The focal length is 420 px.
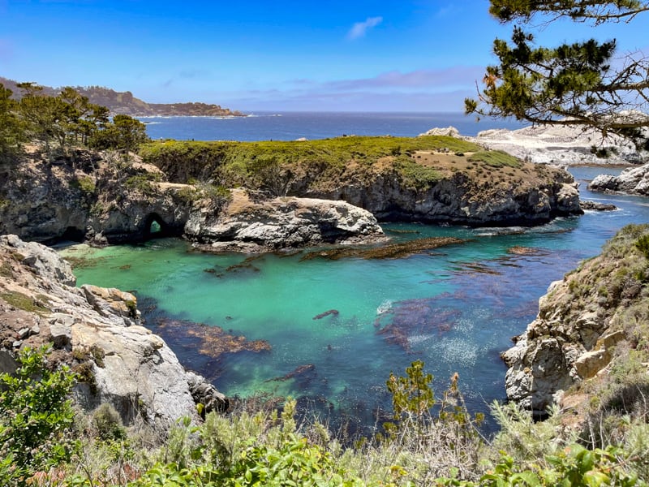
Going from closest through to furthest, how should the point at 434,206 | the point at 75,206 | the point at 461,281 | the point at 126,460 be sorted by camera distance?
the point at 126,460 < the point at 461,281 < the point at 75,206 < the point at 434,206

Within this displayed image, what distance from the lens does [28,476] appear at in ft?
15.8

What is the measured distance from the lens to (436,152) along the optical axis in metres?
70.6

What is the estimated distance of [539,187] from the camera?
5900 cm

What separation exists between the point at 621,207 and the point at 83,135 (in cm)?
7766

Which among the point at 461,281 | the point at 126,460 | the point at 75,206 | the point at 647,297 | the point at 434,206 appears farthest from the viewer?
the point at 434,206

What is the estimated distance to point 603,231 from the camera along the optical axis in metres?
50.6

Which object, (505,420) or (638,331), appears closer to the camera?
(505,420)

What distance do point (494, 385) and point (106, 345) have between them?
1671 cm

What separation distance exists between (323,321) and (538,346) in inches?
560

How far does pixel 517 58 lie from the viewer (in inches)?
441

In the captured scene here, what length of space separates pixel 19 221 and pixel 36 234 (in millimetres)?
1858

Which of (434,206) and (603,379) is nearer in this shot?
(603,379)

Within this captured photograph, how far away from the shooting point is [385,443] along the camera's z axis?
25.1ft

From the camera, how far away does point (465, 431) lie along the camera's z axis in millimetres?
7527

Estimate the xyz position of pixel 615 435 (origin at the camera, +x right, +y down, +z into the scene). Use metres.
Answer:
(4.24, 2.80, 6.11)

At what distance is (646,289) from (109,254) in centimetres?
4240

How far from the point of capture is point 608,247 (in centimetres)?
1623

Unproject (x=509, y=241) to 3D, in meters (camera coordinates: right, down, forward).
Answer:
(21.37, -0.23, 48.31)

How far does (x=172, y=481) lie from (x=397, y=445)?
483cm

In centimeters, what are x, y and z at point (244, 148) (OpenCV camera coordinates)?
(-1283, -1518, 6731)

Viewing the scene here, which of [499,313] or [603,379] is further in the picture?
[499,313]

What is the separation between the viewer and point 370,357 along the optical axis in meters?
22.7
